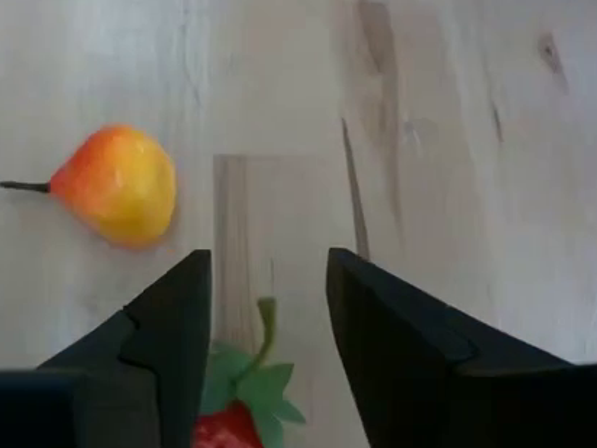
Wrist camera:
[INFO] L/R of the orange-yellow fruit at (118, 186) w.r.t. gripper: left
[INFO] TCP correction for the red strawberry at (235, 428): 0.4 inches left and 0.9 inches down
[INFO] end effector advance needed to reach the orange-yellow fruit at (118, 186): 0.5 inches
